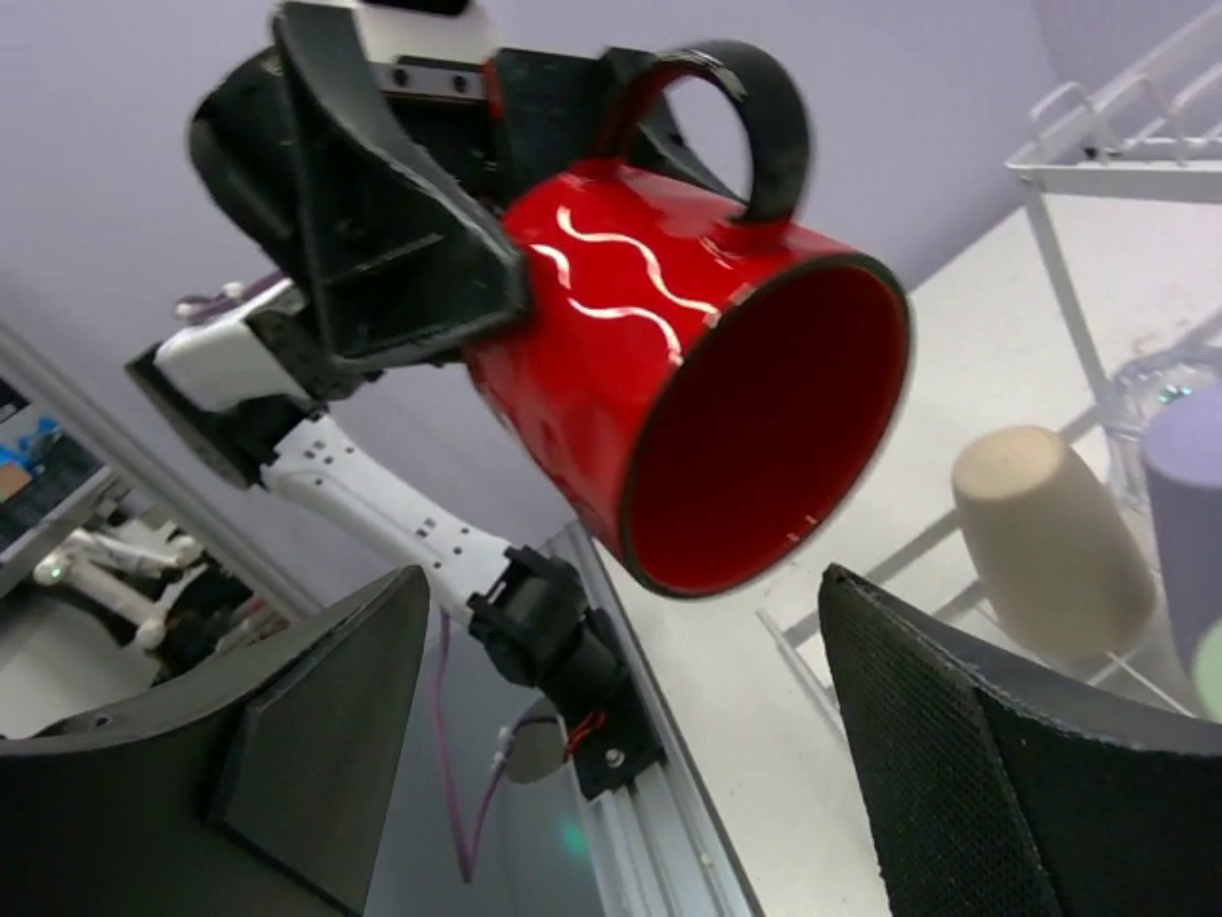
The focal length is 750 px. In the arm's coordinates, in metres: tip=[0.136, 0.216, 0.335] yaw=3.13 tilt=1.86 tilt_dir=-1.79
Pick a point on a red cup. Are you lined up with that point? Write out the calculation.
Red cup: at (669, 365)
Where the gripper would land if it went straight down: below the picture
Error right in the picture ≈ 0.029 m
Error up in the picture ≈ 0.005 m
Picture right, in the arm's axes = (cos(yaw), sin(yaw)) = (cos(3.13), sin(3.13)) = (-1.000, 0.012)
Picture up, in the arm's axes = (-sin(yaw), cos(yaw)) = (-0.012, -1.000)
Move = error right × picture right + error up × picture up = 0.029 × (-1.000, 0.012) + 0.005 × (-0.012, -1.000) = (-0.029, -0.005) m
Goal = tip + move = (0.136, 0.216) + (-0.029, -0.005) = (0.107, 0.211) m
Length of the move = √((-0.029)² + (-0.005)²) = 0.029 m
Lined up (within 0.02 m)? 0.029 ≥ 0.02, so no
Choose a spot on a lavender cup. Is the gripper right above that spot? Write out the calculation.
Lavender cup: at (1186, 478)
Where the gripper would land if it went straight down: below the picture
Error right in the picture ≈ 0.141 m
Error up in the picture ≈ 0.108 m
Picture right, in the arm's axes = (cos(yaw), sin(yaw)) = (cos(3.13), sin(3.13)) = (-1.000, 0.012)
Picture up, in the arm's axes = (-sin(yaw), cos(yaw)) = (-0.012, -1.000)
Move = error right × picture right + error up × picture up = 0.141 × (-1.000, 0.012) + 0.108 × (-0.012, -1.000) = (-0.142, -0.106) m
Goal = tip + move = (0.136, 0.216) + (-0.142, -0.106) = (-0.006, 0.110) m
Length of the move = √((-0.142)² + (-0.106)²) = 0.177 m
Lined up (within 0.02 m)? 0.177 ≥ 0.02, so no
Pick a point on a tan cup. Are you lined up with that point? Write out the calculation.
Tan cup: at (1051, 537)
Where the gripper would land if it went straight down: below the picture
Error right in the picture ≈ 0.101 m
Error up in the picture ≈ 0.159 m
Picture right, in the arm's axes = (cos(yaw), sin(yaw)) = (cos(3.13), sin(3.13)) = (-1.000, 0.012)
Picture up, in the arm's axes = (-sin(yaw), cos(yaw)) = (-0.012, -1.000)
Move = error right × picture right + error up × picture up = 0.101 × (-1.000, 0.012) + 0.159 × (-0.012, -1.000) = (-0.103, -0.158) m
Goal = tip + move = (0.136, 0.216) + (-0.103, -0.158) = (0.033, 0.058) m
Length of the move = √((-0.103)² + (-0.158)²) = 0.189 m
Lined up (within 0.02 m)? 0.189 ≥ 0.02, so no
